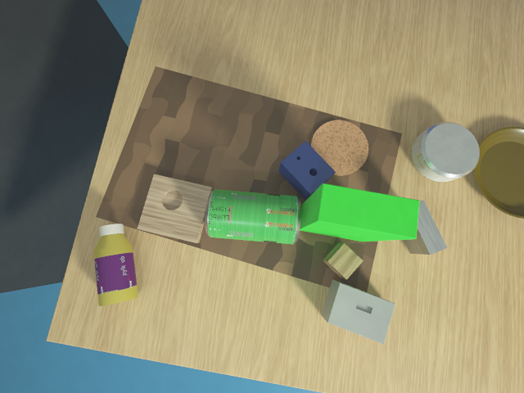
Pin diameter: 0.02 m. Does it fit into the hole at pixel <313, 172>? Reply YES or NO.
NO

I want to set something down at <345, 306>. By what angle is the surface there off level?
0 deg

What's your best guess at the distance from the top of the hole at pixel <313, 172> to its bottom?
0.02 m

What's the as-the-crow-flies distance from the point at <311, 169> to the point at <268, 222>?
0.10 m

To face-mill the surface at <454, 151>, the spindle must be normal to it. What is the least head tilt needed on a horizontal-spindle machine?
90 deg

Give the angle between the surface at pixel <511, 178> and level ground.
0 deg

